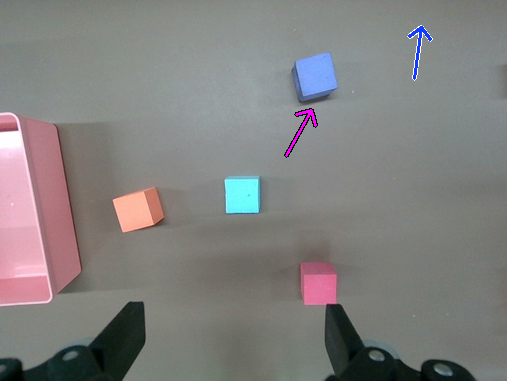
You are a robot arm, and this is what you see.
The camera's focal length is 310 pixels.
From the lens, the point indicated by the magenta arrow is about 56.4 centimetres away.
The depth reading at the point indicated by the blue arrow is 53.8 centimetres.
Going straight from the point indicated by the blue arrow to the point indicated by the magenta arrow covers 23.9 centimetres.
